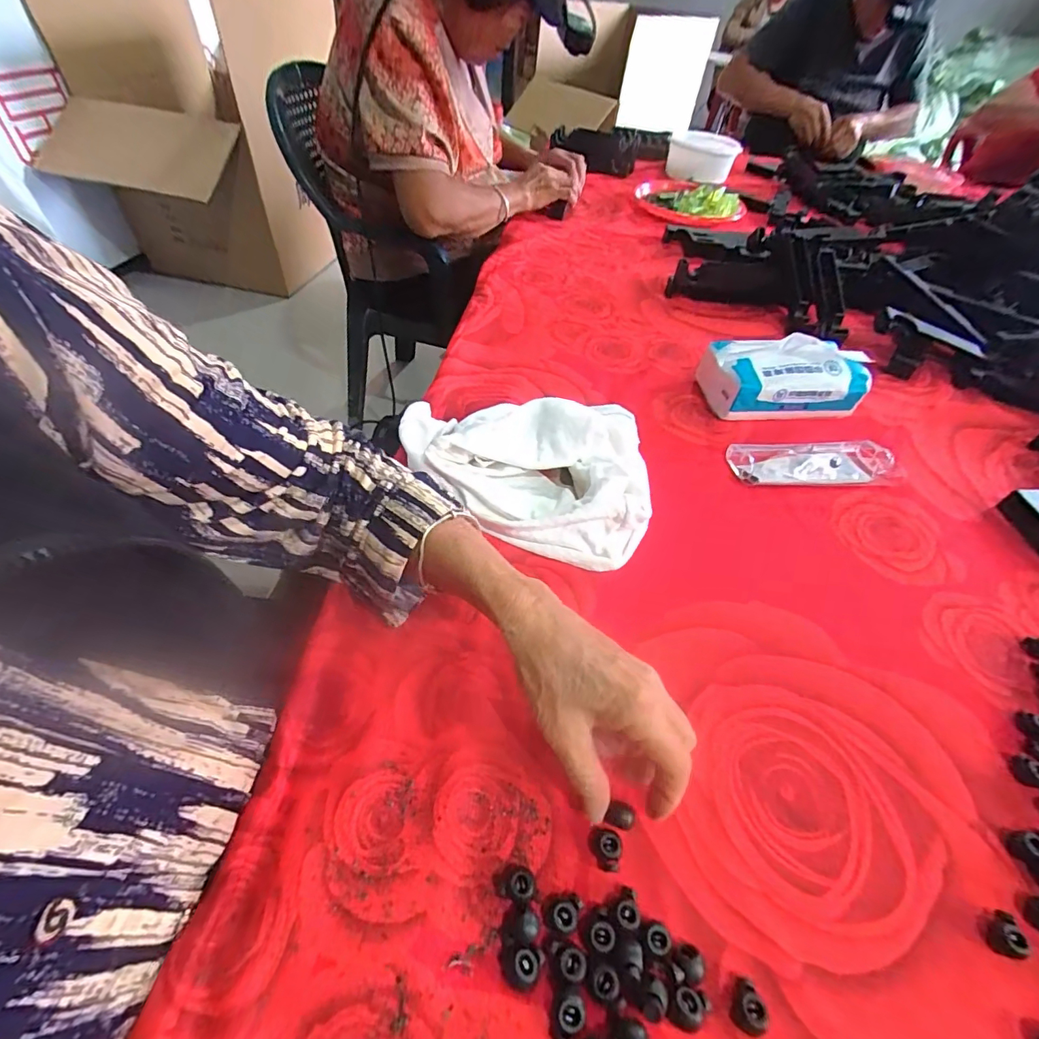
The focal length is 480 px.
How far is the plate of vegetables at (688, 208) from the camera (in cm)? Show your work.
Endpoints: (634, 197), (745, 210)
True size ≈ 22.6 cm
Apparent size = √((745 − 634)² + (210 − 197)²) = 112 px
Depth = focal length × true size / apparent size = 480 × 22.6 / 112 = 96.9 cm
